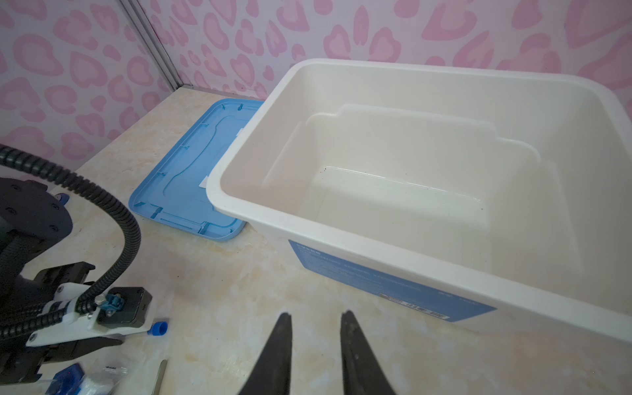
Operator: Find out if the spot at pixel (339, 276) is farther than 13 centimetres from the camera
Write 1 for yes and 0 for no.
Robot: 1
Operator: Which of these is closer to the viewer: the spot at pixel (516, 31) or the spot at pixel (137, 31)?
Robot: spot at pixel (516, 31)
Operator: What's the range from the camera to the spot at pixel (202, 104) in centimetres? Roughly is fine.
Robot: 60
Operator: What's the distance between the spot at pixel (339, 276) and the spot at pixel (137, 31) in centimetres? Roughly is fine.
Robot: 79
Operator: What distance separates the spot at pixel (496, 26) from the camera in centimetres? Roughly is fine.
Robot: 32
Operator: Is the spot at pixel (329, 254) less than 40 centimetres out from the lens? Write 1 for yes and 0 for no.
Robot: 1
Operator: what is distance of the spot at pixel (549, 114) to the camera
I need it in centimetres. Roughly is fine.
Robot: 23
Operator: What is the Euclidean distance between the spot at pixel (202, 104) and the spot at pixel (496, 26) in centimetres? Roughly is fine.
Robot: 63
